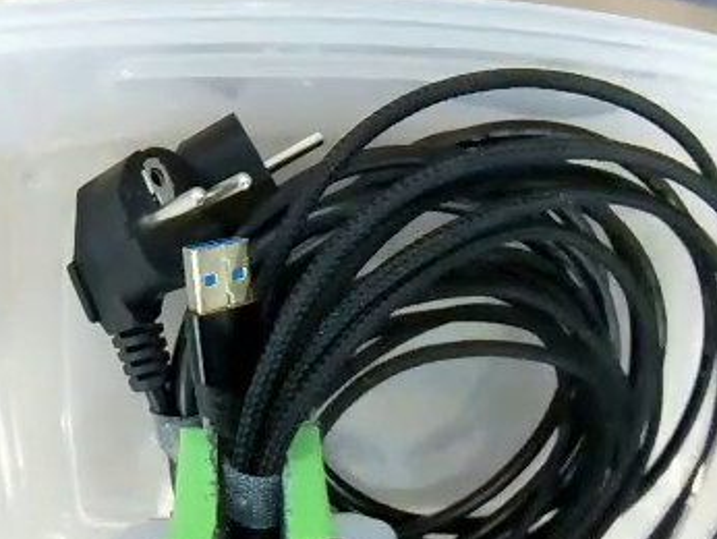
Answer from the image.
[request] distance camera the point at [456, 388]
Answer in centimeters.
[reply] Approximately 26.4 cm.
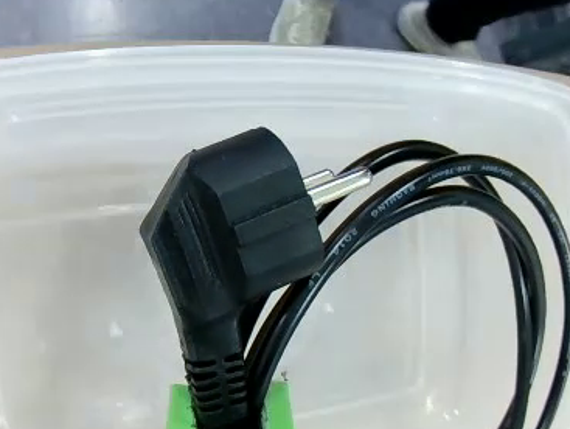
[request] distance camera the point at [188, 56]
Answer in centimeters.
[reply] Approximately 17.3 cm.
